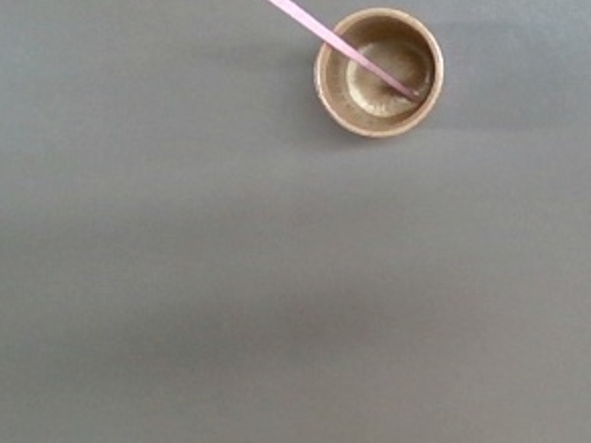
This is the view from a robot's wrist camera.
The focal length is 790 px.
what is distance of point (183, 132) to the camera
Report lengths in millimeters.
around 644 millimeters

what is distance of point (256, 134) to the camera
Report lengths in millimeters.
around 634 millimeters

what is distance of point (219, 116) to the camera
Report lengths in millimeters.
around 636 millimeters

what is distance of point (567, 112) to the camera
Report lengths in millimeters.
around 584 millimeters

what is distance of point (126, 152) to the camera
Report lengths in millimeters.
around 656 millimeters

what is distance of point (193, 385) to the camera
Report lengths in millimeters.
around 682 millimeters

